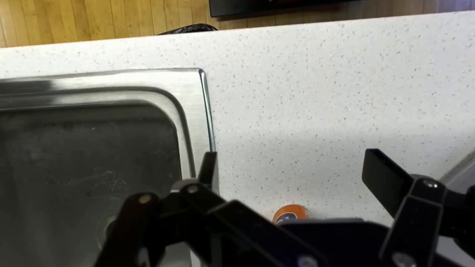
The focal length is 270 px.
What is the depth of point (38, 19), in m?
1.17
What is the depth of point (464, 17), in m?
0.31
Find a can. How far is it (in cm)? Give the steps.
Pixel: (292, 212)
Edge pixels: (273, 215), (308, 210)
Apparent span = √((308 - 273)² + (215 - 210)²) = 35 px
True span ≈ 4.8 cm
Distance = focal length × true span / apparent span = 270 × 4.8 / 35 = 37.0 cm
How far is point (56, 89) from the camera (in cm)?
36.2
